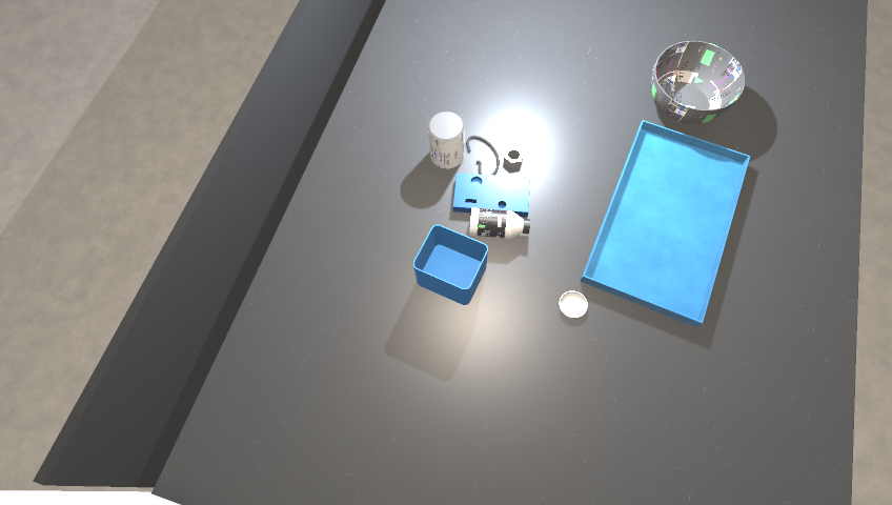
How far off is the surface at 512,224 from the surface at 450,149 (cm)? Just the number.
20.2

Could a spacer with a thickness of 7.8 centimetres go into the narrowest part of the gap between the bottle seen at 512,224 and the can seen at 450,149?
Yes

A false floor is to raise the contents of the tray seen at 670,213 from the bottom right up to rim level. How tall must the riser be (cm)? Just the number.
2.5

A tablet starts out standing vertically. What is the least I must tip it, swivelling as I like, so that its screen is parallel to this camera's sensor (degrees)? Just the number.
67

